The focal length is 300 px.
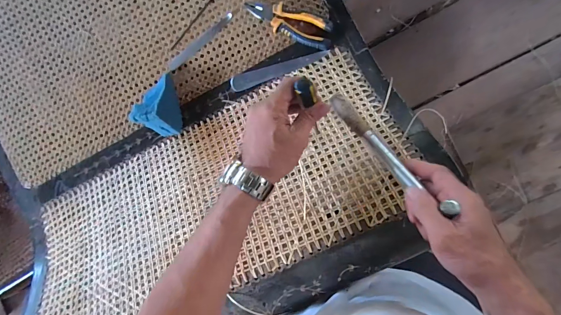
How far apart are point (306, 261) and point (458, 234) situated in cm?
20.4

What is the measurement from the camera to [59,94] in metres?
0.617

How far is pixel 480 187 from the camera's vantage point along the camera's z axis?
113.3 centimetres

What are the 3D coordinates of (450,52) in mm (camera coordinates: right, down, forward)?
(681, -418, 1183)

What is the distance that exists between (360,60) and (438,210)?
0.315 m

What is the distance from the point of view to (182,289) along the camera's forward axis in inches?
12.29

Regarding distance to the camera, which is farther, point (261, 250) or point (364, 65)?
point (364, 65)

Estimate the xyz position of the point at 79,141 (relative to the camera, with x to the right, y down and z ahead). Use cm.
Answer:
(-39.4, -3.2, 61.6)

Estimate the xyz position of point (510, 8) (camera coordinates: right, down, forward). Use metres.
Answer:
(0.901, -0.583, 1.149)

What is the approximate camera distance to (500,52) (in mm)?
1150

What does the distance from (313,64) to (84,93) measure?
44.8 centimetres

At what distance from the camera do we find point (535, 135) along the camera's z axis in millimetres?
1093

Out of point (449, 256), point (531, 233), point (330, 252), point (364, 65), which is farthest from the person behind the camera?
point (531, 233)

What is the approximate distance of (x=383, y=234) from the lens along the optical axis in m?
0.405

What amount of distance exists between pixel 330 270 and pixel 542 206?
1118 mm

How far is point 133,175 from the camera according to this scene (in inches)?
23.06

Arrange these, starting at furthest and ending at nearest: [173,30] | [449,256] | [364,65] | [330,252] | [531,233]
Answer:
[531,233] > [173,30] > [364,65] > [330,252] > [449,256]

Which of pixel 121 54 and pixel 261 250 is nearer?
pixel 261 250

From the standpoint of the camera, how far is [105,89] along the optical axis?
0.601 metres

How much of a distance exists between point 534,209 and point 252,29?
120.8 centimetres

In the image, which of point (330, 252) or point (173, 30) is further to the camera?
point (173, 30)

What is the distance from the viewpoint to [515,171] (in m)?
1.102

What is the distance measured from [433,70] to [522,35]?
1.154ft
